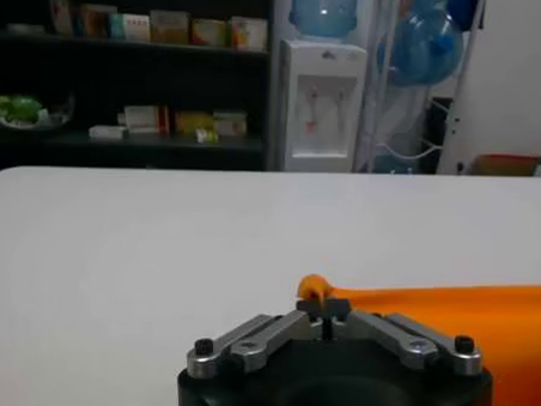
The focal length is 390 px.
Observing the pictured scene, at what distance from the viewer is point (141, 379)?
272 mm

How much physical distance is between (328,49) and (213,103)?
0.636 meters

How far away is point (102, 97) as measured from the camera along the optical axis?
1803 mm

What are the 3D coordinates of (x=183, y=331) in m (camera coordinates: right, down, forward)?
(-0.067, 0.100, 0.311)

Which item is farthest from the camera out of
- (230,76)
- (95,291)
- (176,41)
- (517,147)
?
(517,147)

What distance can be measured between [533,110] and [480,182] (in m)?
1.841

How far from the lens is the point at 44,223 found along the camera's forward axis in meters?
0.446

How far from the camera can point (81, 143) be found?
5.284 ft

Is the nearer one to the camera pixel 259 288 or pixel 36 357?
pixel 36 357

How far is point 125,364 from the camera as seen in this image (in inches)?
11.13

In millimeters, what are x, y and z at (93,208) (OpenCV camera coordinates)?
(-206, 7, 477)

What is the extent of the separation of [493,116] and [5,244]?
2.222m

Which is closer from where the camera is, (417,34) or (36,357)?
(36,357)

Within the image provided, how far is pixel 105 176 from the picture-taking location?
556 millimetres

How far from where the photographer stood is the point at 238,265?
0.390m

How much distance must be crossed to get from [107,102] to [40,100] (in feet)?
0.881

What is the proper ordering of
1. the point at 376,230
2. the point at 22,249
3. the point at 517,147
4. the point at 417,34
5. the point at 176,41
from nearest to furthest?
the point at 22,249 < the point at 376,230 < the point at 417,34 < the point at 176,41 < the point at 517,147

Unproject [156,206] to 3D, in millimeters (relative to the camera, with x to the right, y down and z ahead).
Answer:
(-137, 5, 489)

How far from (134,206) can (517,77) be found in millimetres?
2137

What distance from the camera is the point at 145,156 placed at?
1818mm

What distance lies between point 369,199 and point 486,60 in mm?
1794

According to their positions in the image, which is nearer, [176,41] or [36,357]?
[36,357]

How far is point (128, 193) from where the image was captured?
1.690 ft
